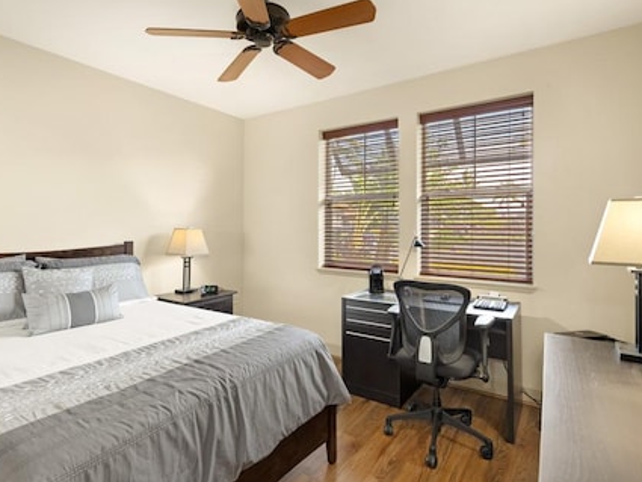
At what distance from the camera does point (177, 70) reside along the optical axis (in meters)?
3.30

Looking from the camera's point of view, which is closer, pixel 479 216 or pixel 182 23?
pixel 182 23

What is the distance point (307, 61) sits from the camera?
2483 mm

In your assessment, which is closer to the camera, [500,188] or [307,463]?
[307,463]

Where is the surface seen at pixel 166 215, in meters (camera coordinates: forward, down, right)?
(3.82, -0.24, -1.51)

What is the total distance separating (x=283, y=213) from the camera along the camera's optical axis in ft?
14.3

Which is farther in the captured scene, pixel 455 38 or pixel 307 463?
pixel 455 38

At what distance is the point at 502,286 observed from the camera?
3.20 metres

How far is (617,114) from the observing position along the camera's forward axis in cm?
286

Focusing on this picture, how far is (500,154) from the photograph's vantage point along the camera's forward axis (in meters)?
3.28

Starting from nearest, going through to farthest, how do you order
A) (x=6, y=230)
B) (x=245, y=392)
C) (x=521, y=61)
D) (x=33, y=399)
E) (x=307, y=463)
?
(x=33, y=399) < (x=245, y=392) < (x=307, y=463) < (x=6, y=230) < (x=521, y=61)

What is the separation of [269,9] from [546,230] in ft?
7.86

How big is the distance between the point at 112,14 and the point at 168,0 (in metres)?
0.42

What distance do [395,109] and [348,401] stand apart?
2.58 m

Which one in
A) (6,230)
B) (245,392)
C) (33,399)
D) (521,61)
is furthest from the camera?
(521,61)

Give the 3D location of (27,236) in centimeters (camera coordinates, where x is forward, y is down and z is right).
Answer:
(279, -3, -215)

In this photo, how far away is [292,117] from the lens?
4.31 metres

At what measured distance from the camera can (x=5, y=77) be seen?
2.70 metres

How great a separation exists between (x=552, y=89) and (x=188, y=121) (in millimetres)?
3138

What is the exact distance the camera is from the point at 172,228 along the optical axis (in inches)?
153

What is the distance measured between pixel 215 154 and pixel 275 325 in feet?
8.45

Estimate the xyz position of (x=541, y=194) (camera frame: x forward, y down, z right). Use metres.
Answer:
(3.09, -0.33, 1.60)

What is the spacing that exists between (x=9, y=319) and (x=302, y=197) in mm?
2745
